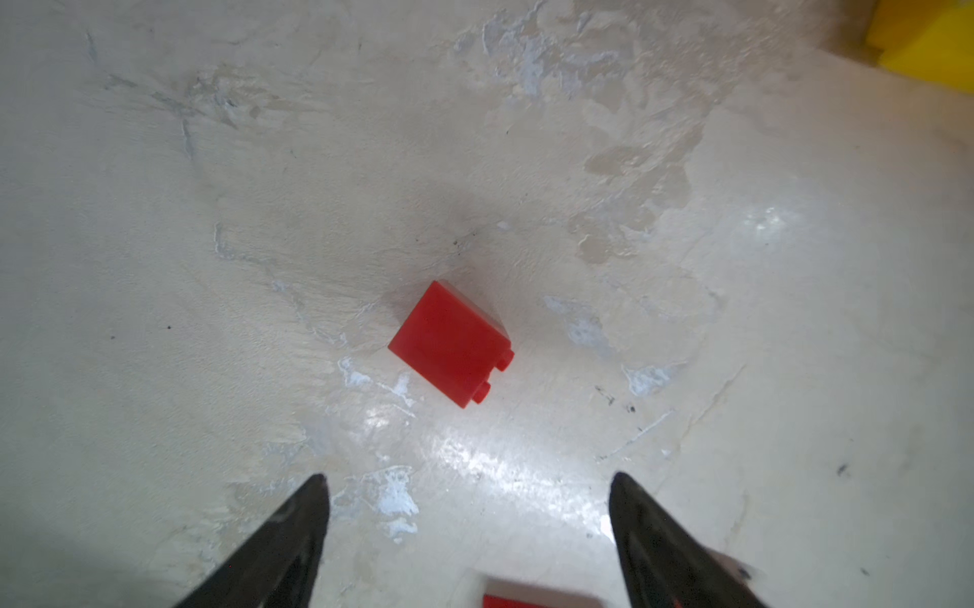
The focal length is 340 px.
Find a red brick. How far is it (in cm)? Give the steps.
Pixel: (450, 345)
Endpoints: (411, 312), (491, 372)
Apparent size = √((491 - 411)² + (372 - 312)²) = 100 px
True size ≈ 3.8 cm
Depth = focal length × true size / apparent size = 340 × 3.8 / 100 = 12.9 cm
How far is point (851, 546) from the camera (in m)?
0.16
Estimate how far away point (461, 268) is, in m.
0.16
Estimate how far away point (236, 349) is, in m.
0.17
